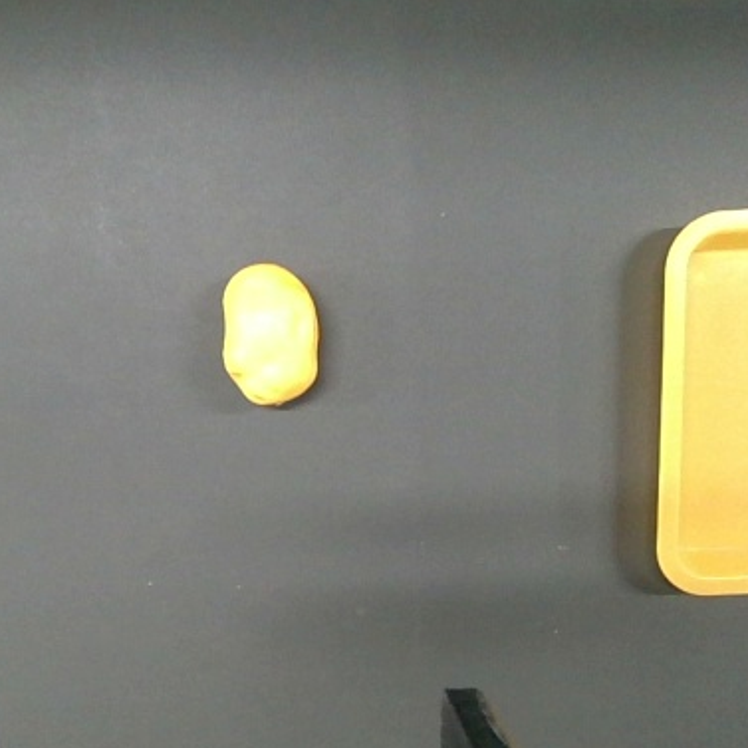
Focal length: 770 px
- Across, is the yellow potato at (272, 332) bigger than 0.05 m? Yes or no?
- yes
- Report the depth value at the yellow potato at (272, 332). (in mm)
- Its depth is about 496 mm.
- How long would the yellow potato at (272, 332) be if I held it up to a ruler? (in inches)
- around 3.6 in
